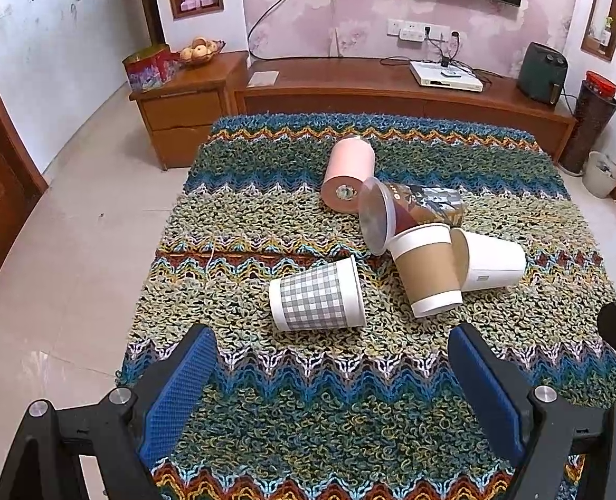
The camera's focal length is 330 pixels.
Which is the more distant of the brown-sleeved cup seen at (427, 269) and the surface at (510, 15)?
The surface at (510, 15)

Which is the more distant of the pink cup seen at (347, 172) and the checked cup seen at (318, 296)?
The pink cup

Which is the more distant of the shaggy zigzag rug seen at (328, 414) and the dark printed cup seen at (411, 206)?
The dark printed cup

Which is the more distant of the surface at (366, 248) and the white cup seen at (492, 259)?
The surface at (366, 248)

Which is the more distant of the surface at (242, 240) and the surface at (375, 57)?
The surface at (375, 57)

